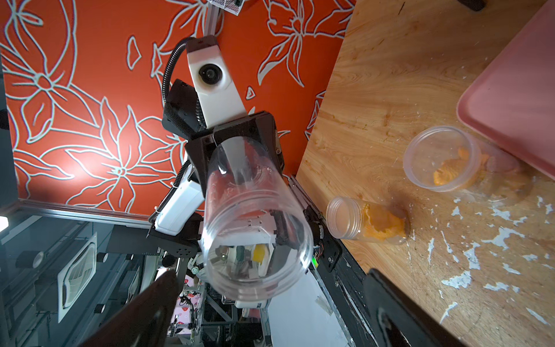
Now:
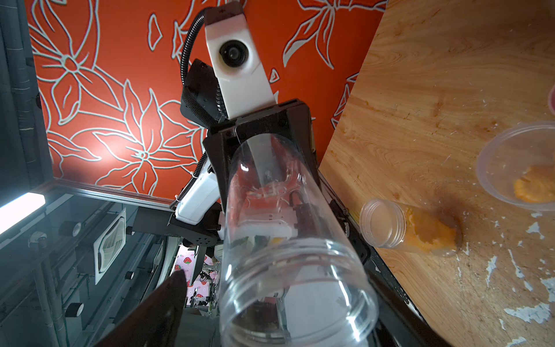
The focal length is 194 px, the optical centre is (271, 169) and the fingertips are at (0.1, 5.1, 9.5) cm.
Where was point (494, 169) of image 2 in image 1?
[417, 163]
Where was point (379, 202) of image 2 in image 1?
[341, 199]
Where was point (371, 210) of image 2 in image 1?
[336, 208]
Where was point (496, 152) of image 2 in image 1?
[416, 150]
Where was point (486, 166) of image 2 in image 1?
[410, 161]
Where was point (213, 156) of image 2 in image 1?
[194, 156]
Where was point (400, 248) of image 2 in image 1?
[360, 239]
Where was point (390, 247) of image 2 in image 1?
[351, 238]
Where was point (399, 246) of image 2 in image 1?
[359, 236]
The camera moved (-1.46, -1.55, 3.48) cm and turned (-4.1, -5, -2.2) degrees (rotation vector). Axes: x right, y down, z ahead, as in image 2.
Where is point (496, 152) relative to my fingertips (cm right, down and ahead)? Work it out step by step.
Same point in image 1: (416, 150)
Lens distortion: small
Corrected for the turn = (416, 150) rotated by (4.1, 5, 2.2) degrees = (447, 140)
Parallax in x = 447 − 496 = -49 px
Pixels from centre = 447 − 271 = 176 px
Depth = (focal length × move right − pixels from centre × move ahead) ÷ parallax = (194 × (-1.46) − 176 × 3.48) ÷ (-49) = (-283.24 − 612.48) ÷ (-49) = -895.72 ÷ (-49) = 18.3 cm
Right of the camera ≈ 21.2 cm
Down from the camera ≈ -1.4 cm
From the fingertips = (right, down, depth) − fingertips = (21.2, -1.4, 18.3) − (0.1, 5.1, 9.5) = (21.1, -6.5, 8.8) cm
Would the fingertips close on that exact spot? no
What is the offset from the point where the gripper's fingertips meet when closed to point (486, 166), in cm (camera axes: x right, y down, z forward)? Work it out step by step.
Same point in image 1: (410, 161)
Lens distortion: small
Corrected for the turn = (410, 161) rotated by (4.1, 5, 2.2) degrees = (439, 152)
Parallax in x = 439 − 486 = -47 px
Pixels from centre = 439 − 271 = 168 px
Depth = (focal length × move right − pixels from centre × move ahead) ÷ parallax = (194 × (-1.46) − 168 × 3.48) ÷ (-47) = (-283.24 − 584.64) ÷ (-47) = -867.88 ÷ (-47) = 18.5 cm
Right of the camera = (x − centre x) × depth ÷ focal length = (486 − 271) × 18.5 ÷ 194 = 20.5 cm
Down from the camera = (y − centre y) × depth ÷ focal length = (166 − 169) × 18.5 ÷ 194 = -0.3 cm
From the fingertips = (right, down, depth) − fingertips = (20.5, -0.3, 18.5) − (0.1, 5.1, 9.5) = (20.4, -5.4, 9.0) cm
Would the fingertips close on that exact spot? no
